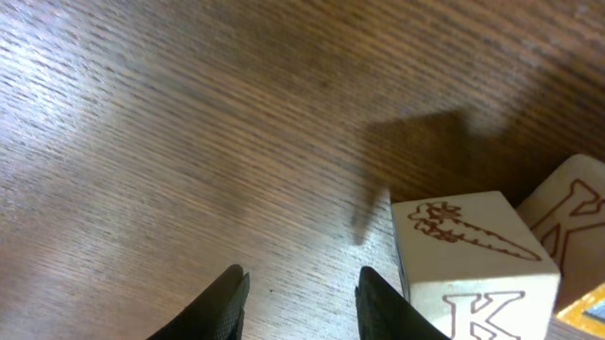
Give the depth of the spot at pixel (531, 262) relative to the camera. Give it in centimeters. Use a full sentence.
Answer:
The spot at pixel (531, 262) has a depth from the camera of 6.6 cm.
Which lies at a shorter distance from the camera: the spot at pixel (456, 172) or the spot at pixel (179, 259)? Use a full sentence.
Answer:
Between the spot at pixel (456, 172) and the spot at pixel (179, 259), the lens is nearest to the spot at pixel (456, 172).
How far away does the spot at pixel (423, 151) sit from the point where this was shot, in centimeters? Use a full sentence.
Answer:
The camera is separated from the spot at pixel (423, 151) by 8.3 cm.
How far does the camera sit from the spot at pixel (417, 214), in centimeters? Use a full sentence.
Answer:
The spot at pixel (417, 214) lies at roughly 8.6 cm from the camera.
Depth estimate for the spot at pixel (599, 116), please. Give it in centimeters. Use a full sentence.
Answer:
From the viewpoint of this photo, the spot at pixel (599, 116) is 7.3 cm away.
